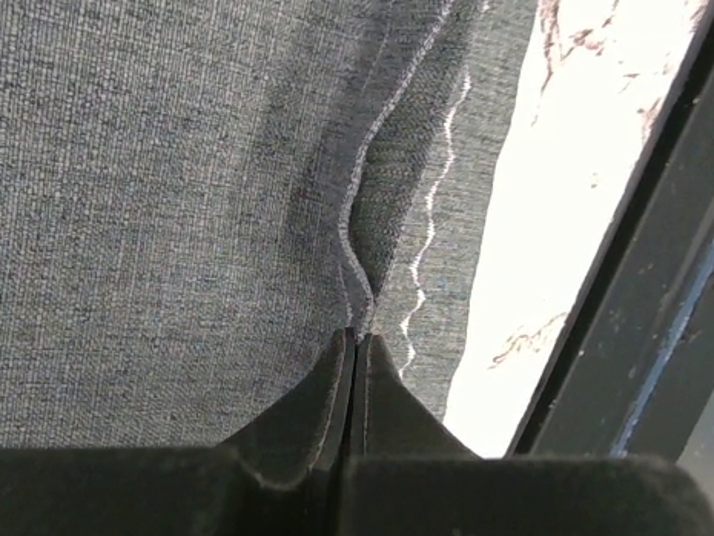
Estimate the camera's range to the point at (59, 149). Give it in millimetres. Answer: 130 millimetres
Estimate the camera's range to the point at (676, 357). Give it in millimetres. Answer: 290 millimetres
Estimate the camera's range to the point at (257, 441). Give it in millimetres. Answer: 82 millimetres
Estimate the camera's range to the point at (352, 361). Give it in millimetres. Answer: 121 millimetres
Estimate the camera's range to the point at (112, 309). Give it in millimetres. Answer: 146 millimetres
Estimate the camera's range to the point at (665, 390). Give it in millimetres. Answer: 295 millimetres
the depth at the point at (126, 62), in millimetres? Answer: 129 millimetres
